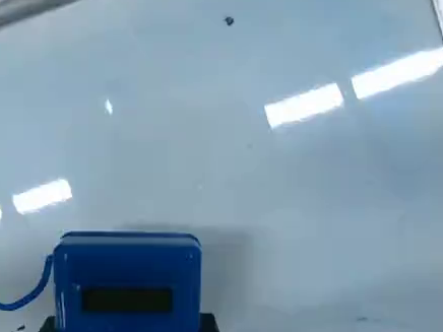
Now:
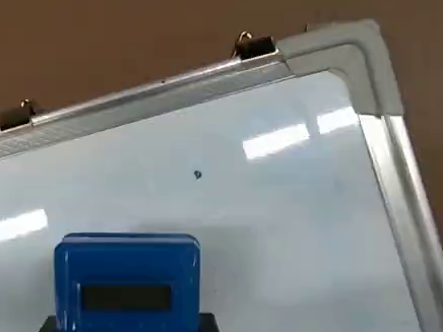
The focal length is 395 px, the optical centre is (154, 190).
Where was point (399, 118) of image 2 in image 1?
out of view
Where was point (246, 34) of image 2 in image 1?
out of view
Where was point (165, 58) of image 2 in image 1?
out of view
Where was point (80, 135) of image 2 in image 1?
out of view
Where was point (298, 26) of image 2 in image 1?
out of view
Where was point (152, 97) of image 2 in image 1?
out of view
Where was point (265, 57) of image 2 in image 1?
out of view
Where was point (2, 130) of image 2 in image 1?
out of view
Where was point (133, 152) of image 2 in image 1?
[150, 6]
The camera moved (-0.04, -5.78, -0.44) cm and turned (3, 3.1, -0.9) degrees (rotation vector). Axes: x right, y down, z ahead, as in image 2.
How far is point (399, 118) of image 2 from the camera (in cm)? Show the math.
In image 1: out of view, so can't triangulate
Estimated depth ≈ 17.3 cm
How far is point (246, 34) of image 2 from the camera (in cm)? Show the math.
In image 1: out of view, so can't triangulate
Estimated depth ≈ 19.2 cm
